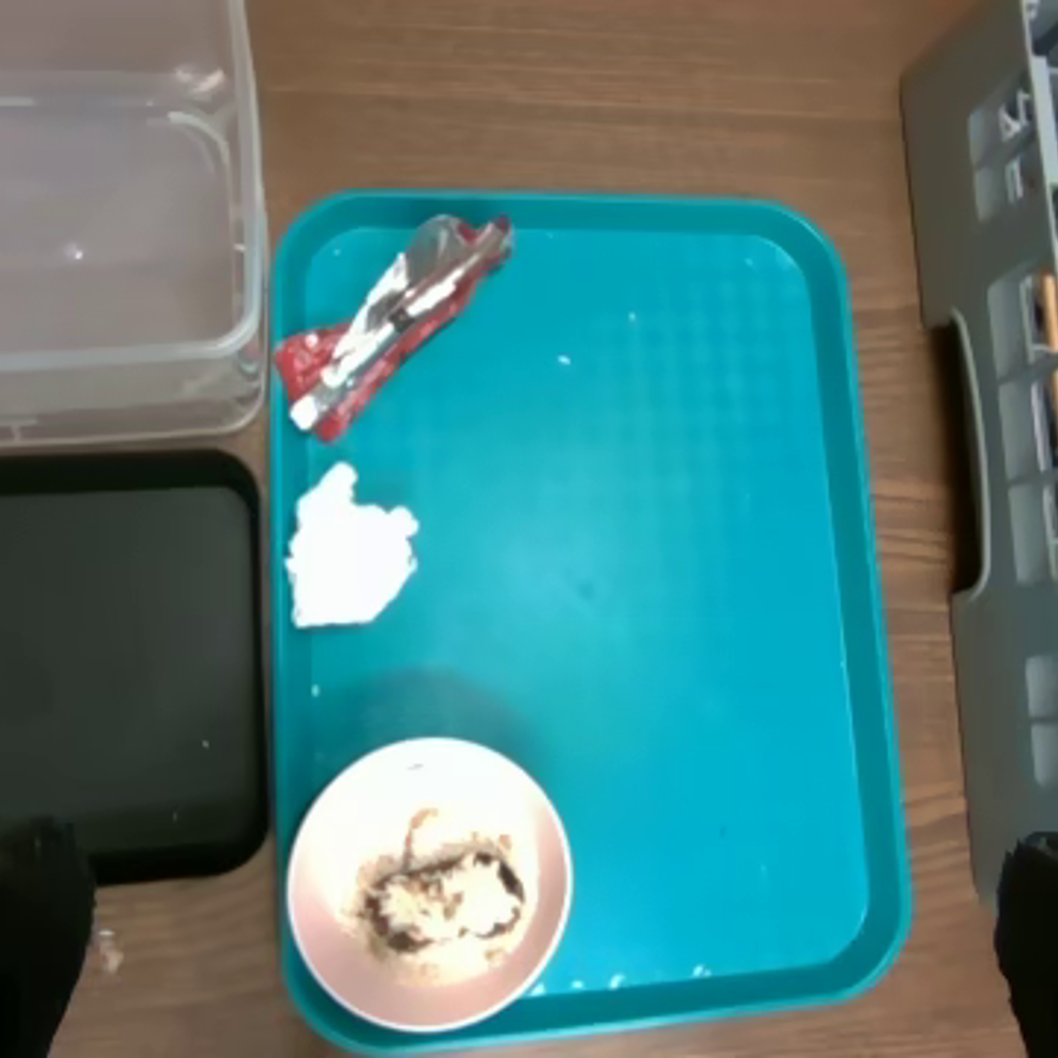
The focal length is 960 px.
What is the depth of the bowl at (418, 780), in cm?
41.1
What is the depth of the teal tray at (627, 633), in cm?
48.3
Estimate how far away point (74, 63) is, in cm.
46.9
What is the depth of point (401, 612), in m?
0.47
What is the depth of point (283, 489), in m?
0.46
